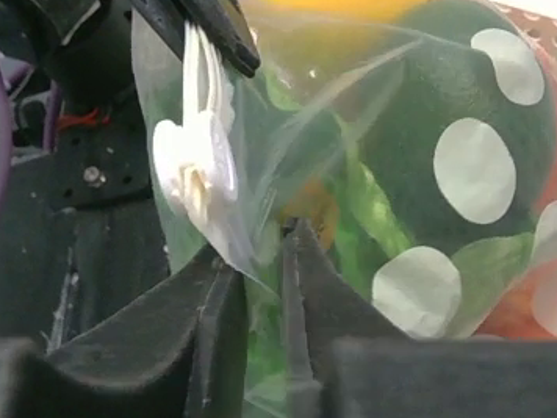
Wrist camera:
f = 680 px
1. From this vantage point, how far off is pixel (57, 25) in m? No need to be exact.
Roughly 0.36 m.
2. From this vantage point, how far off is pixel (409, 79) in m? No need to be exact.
Roughly 0.18 m.
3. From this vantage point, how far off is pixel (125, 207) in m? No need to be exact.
Roughly 0.41 m.
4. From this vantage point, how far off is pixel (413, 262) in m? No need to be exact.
Roughly 0.18 m.
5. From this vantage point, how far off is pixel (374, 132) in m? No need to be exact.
Roughly 0.17 m.
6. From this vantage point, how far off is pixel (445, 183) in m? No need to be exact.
Roughly 0.18 m.
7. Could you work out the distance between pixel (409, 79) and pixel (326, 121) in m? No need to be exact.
Roughly 0.03 m.
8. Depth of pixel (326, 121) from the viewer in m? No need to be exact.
Roughly 0.16 m.
